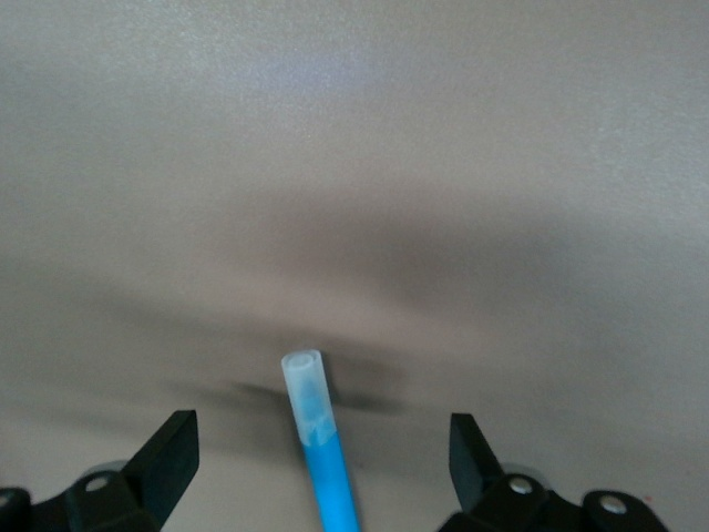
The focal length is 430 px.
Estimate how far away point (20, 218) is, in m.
0.15
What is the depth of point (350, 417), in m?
0.17
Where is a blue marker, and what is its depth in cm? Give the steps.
Position in the image: (304, 371)
Edges: (304, 446), (338, 439)
Size in the image = √((338 - 304)² + (446 - 439)²) = 35 px
Actual size ≈ 1.4 cm
Depth = focal length · actual size / size in the image = 430 · 1.4 / 35 = 17.2 cm
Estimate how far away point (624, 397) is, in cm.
16.9
